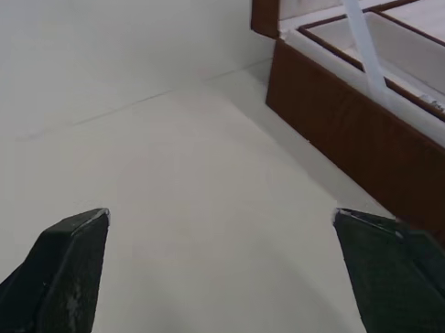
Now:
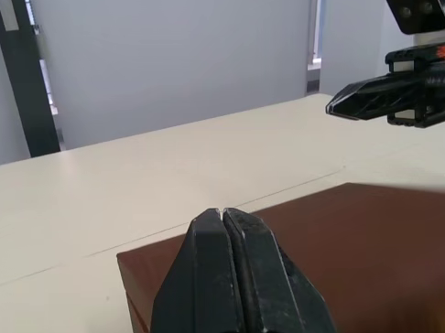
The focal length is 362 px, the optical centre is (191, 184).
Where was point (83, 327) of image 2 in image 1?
[259, 169]
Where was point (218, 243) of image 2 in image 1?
on the gripper
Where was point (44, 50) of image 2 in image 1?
out of view
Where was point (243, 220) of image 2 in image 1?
on the gripper
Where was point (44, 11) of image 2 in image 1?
out of view
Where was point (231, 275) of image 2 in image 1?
on the gripper
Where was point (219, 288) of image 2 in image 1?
on the gripper
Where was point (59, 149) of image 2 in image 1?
out of view
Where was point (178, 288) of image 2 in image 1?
on the gripper
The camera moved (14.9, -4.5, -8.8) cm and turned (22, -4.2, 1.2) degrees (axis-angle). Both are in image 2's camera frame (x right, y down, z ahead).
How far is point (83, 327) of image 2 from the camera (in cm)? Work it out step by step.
Match in image 1: (259, 169)
Lens distortion: small
Without the rotation = (259, 169) rotated by (-22, 4.2, -1.2) degrees = (293, 312)
Disparity in x = 293 - 83 = 210 px
Pixels from centre = 293 - 191 = 102 px
Depth = (focal length × move right - pixels from centre × move ahead) / disparity = (362 × 14.9 - 102 × (-8.8)) / 210 = (5393.8 - (-897.6)) / 210 = 6291.4 / 210 = 30.0 cm
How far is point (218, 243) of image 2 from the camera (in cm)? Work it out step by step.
Match in image 1: it moves with the camera, so can't triangulate
Depth ≈ 7.4 cm
